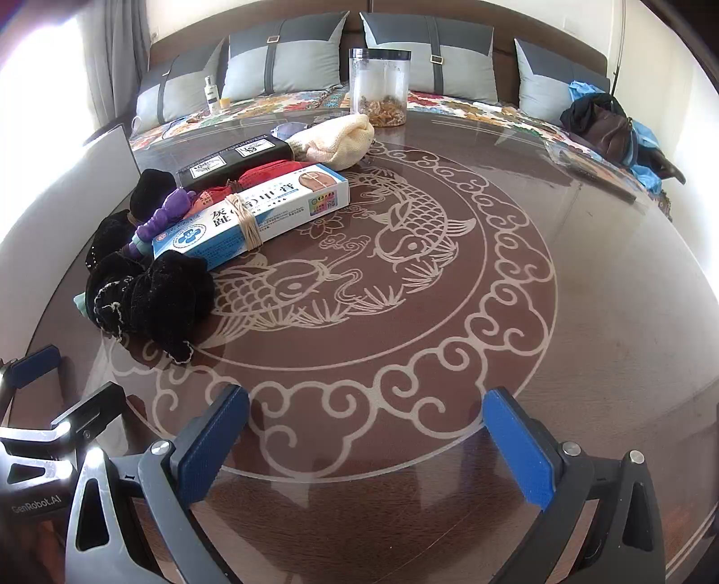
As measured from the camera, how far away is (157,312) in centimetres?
10.8

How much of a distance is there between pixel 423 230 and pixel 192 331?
160 mm

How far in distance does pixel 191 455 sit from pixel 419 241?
6.61 inches

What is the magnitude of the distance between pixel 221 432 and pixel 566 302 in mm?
202

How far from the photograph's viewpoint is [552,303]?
0.147 meters

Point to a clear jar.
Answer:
[379, 90]

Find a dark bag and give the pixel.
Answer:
(606, 126)

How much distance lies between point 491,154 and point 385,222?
219 millimetres

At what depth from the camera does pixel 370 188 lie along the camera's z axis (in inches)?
8.47

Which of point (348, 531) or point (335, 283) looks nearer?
point (348, 531)

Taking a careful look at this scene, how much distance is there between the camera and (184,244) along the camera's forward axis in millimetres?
141

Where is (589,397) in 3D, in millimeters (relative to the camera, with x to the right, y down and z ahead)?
(124, 49, 109)

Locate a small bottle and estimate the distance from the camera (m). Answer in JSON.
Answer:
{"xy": [211, 95], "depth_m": 0.700}

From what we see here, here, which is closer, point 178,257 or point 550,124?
point 178,257

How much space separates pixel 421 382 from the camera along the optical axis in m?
0.120

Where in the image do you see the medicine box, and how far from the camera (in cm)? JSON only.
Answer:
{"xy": [259, 214], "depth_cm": 15.7}

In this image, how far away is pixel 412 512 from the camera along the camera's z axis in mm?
86

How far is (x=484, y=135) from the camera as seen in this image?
13.12 inches

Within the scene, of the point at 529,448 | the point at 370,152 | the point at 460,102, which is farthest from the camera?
the point at 460,102

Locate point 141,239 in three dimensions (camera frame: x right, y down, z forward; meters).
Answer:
(-0.156, -0.049, 0.143)

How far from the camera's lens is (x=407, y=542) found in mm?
79
